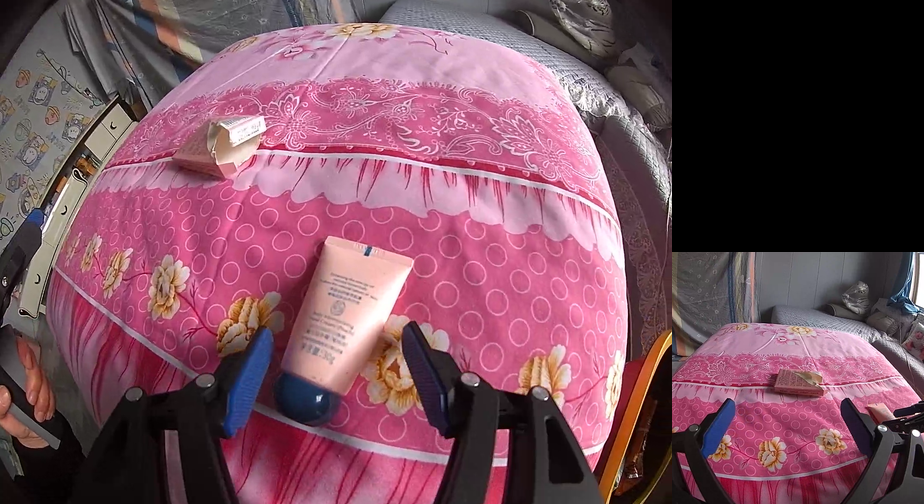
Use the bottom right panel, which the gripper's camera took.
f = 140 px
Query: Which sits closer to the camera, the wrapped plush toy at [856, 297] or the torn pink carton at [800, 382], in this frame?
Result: Should be the torn pink carton.
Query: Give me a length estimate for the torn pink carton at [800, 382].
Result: I'd say 3.4 in.
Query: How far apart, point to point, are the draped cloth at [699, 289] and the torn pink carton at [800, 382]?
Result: That's roughly 57.4 in.
